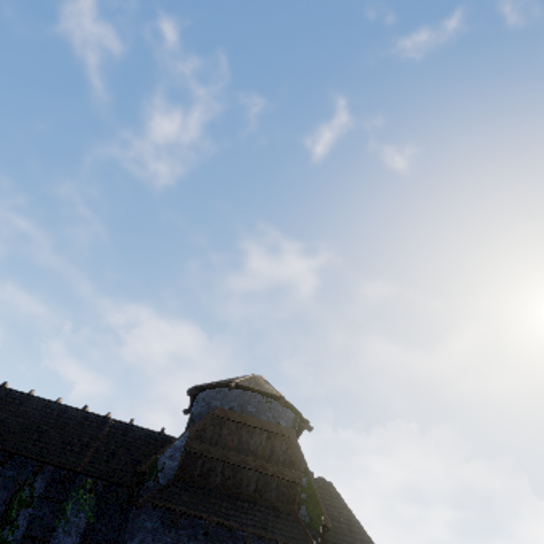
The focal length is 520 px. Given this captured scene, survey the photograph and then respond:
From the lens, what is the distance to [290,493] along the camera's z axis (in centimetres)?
1753

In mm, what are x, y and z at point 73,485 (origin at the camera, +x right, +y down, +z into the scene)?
(-7903, 8633, 18921)

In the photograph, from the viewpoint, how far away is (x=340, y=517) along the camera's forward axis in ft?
67.4

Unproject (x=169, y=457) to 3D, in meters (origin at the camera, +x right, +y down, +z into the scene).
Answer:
(-3.69, 6.84, 17.43)

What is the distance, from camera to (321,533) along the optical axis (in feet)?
57.1

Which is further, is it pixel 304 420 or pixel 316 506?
pixel 304 420

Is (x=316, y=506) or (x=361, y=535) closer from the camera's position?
(x=316, y=506)

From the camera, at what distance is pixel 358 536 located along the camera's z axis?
19716mm

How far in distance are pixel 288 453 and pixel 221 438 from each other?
259 centimetres

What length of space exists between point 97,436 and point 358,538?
1170 cm

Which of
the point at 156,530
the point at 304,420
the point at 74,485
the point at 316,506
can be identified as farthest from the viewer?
the point at 304,420

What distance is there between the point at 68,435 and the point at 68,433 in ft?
0.26

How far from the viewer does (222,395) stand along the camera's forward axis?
2334cm

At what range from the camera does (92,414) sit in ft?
73.5

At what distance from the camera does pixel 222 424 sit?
18729mm

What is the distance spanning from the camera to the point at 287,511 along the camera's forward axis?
1703 centimetres

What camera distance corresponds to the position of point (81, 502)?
1839 cm

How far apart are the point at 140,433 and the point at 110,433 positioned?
135 cm

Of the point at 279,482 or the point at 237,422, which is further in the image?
the point at 237,422

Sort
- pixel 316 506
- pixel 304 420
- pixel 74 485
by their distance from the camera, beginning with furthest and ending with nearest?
1. pixel 304 420
2. pixel 74 485
3. pixel 316 506

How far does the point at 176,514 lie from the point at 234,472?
9.13 feet

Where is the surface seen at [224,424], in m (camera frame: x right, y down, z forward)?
(-1.84, 5.98, 18.75)

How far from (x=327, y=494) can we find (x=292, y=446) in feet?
15.8
